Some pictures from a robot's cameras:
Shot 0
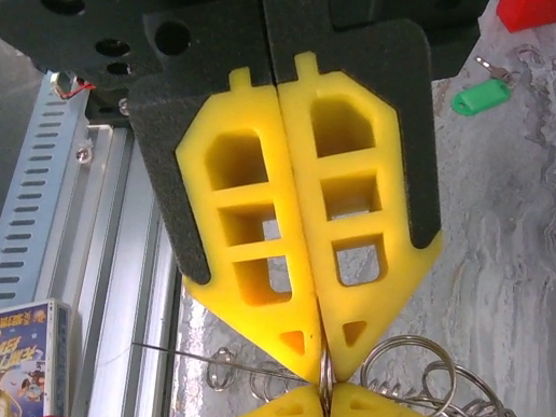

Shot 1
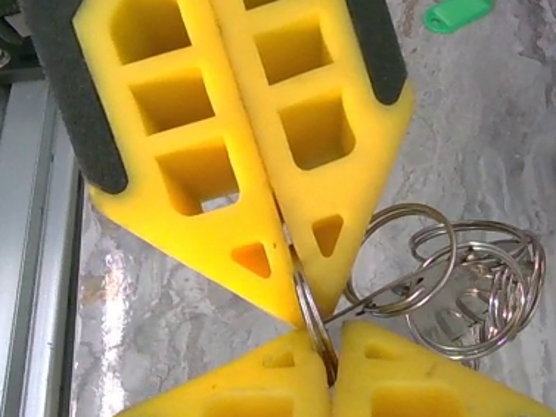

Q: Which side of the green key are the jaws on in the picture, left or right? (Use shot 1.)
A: left
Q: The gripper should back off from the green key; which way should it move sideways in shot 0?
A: left
